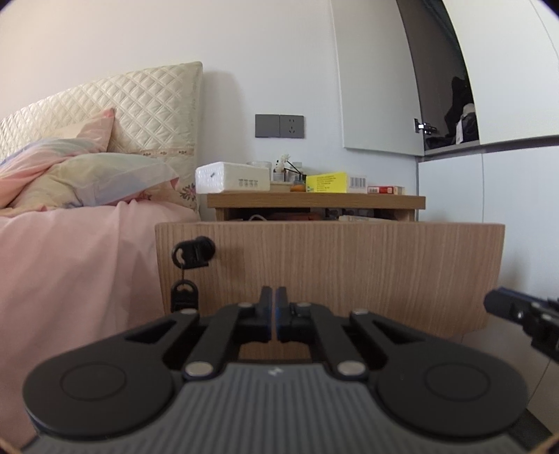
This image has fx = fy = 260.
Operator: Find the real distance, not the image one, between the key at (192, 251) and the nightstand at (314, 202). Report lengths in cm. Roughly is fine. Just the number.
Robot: 27
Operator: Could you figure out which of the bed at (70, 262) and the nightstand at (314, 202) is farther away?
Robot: nightstand
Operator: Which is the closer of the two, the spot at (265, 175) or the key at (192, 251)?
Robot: key at (192, 251)
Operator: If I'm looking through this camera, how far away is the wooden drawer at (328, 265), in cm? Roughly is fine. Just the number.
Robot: 24
